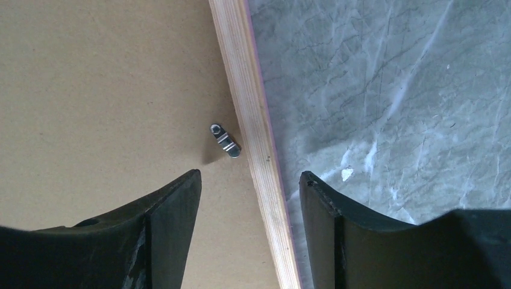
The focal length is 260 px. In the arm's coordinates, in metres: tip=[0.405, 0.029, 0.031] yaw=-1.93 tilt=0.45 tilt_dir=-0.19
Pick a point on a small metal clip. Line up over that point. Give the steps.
Small metal clip: at (225, 141)
Going straight down, the gripper lands at: (252, 166)
Offset right in the image: about -0.016 m
Offset up in the image: about 0.014 m
Image right, in the arm's axes = (cos(yaw), sin(yaw)) = (cos(-1.93), sin(-1.93)) = (-0.352, -0.936)
Image up, in the arm's axes = (-sin(yaw), cos(yaw)) = (0.936, -0.352)
Move = offset right * image right + offset up * image up = -0.016 * (-0.352, -0.936) + 0.014 * (0.936, -0.352) = (0.019, 0.010) m
Target = tip + move = (0.405, 0.029) + (0.019, 0.010) = (0.424, 0.039) m
Length of the move = sqrt(0.019^2 + 0.010^2) = 0.021 m
Lined up already (within 0.02 m)? 0.021 >= 0.02, so no
